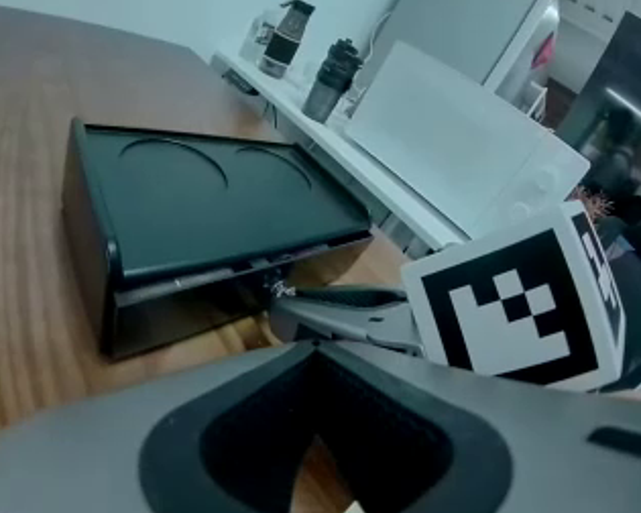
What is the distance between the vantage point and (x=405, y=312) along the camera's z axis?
16.1cm

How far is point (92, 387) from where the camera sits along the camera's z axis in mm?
149

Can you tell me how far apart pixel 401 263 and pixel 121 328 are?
0.37 metres

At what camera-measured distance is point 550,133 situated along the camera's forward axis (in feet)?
1.42

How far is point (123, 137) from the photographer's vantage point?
19.1cm

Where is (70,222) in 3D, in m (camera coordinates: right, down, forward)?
(-0.178, -0.017, 0.183)

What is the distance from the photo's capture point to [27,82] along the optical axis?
266 mm

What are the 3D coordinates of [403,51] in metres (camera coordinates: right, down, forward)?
(0.178, -0.411, 0.533)

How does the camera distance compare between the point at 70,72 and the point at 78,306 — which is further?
the point at 70,72

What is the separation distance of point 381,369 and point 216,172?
198 millimetres

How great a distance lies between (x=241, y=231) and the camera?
199mm

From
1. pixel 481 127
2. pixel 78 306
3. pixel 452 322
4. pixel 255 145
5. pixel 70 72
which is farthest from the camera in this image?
pixel 481 127

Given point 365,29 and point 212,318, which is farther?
point 365,29

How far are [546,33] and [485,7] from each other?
0.27 m

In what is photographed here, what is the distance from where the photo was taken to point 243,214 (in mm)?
213

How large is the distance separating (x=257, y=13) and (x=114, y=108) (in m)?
0.71

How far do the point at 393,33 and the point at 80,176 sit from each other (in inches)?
49.65

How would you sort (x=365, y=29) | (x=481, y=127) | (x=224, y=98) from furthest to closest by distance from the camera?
(x=365, y=29) → (x=224, y=98) → (x=481, y=127)

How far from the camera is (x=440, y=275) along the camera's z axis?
0.372 ft

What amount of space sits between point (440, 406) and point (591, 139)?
1.31 metres

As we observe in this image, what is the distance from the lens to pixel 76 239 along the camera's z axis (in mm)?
169

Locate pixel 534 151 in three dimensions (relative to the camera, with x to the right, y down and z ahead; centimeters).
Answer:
(37.4, -16.6, 45.6)

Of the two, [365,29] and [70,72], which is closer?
[70,72]
